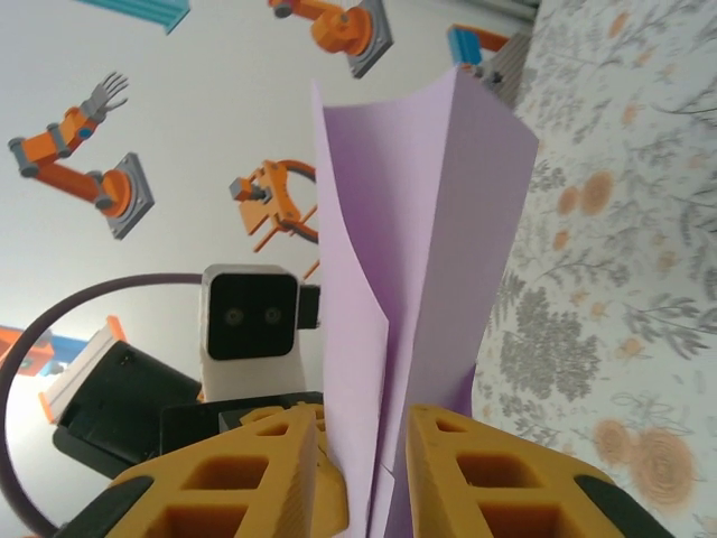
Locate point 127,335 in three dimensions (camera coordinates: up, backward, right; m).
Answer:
(-0.095, -0.619, -0.328)

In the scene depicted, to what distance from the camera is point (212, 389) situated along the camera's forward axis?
19.8cm

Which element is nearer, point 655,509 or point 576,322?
point 655,509

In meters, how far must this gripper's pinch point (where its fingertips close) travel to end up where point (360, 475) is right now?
0.04

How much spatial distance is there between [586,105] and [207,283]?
0.41 metres

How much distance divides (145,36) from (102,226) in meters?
0.27

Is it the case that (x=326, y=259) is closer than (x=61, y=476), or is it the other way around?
(x=326, y=259)

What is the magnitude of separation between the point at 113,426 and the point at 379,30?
24.04 inches

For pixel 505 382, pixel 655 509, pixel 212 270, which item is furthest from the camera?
pixel 505 382

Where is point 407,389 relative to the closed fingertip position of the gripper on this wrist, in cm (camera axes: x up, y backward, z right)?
(0.6, -0.9, 1.0)

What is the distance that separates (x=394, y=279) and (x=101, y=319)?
0.63m

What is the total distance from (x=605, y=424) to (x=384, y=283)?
0.953 feet

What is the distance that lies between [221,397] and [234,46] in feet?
1.85

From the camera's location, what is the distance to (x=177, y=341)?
2.075 feet

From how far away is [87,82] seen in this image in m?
0.59

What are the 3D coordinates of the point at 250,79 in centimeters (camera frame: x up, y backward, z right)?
(26.7, -62.1, -15.4)

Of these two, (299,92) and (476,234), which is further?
(299,92)

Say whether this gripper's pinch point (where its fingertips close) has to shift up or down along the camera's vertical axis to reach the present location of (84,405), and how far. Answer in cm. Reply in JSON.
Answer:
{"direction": "down", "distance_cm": 3.8}

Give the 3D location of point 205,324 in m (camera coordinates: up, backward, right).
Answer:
(-0.025, -0.195, -0.068)

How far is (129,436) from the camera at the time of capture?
24.0cm

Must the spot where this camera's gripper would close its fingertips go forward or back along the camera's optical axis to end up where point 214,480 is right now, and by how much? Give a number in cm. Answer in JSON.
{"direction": "back", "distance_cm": 2.1}

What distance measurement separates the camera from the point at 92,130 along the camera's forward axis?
0.60 metres

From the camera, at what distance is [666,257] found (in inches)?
11.60

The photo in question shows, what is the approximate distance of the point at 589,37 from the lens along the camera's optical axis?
0.45 meters

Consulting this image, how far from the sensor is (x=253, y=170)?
0.64 m

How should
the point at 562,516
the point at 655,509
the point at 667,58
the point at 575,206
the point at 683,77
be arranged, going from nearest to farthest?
the point at 562,516 → the point at 655,509 → the point at 683,77 → the point at 667,58 → the point at 575,206

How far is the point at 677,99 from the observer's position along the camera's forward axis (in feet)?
1.03
